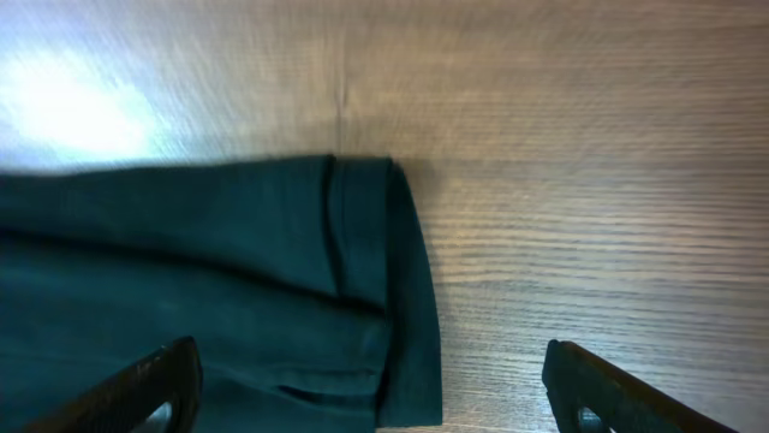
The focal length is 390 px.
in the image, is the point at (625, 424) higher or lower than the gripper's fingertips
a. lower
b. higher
a.
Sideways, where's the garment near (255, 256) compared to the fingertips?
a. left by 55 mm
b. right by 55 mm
a.
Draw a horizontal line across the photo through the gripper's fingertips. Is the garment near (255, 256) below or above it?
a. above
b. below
a.
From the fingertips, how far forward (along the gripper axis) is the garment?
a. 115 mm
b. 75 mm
b.
